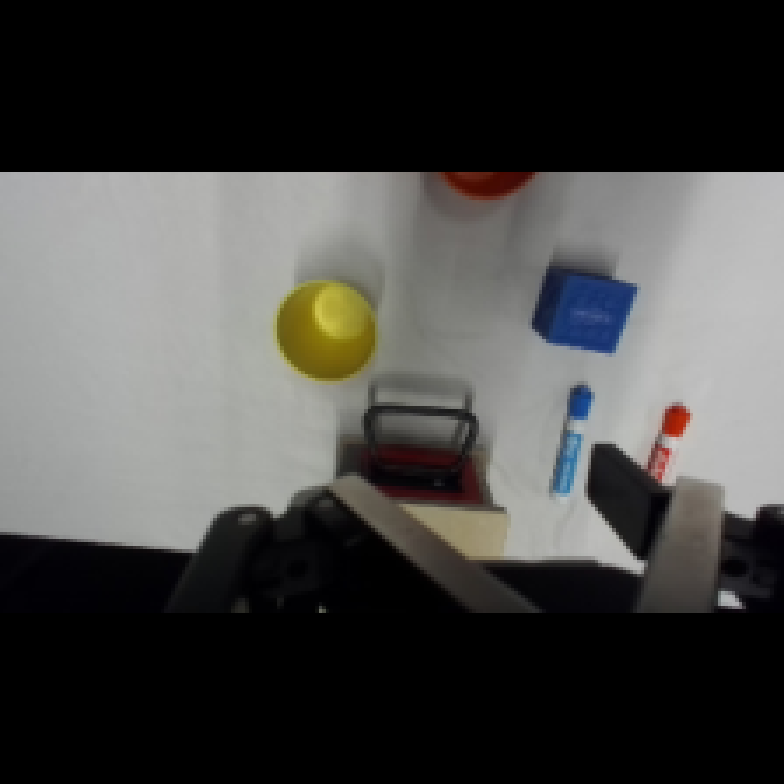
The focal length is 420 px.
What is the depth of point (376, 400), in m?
0.42
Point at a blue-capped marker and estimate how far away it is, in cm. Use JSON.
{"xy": [572, 439], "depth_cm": 40.3}
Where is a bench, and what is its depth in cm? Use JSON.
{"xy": [141, 351], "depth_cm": 41.7}
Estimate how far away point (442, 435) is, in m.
0.43
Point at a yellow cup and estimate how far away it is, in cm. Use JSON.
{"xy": [327, 330], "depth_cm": 39.5}
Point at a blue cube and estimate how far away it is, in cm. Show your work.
Location: (586, 309)
Opposite edges: (570, 346), (594, 273)
Span in pixels = sqrt((594 - 570)^2 + (346 - 273)^2) = 77 px
True span ≈ 5.7 cm
Depth = focal length * true span / span in pixels = 420 * 5.7 / 77 = 31.1 cm
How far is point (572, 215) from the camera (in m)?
0.35
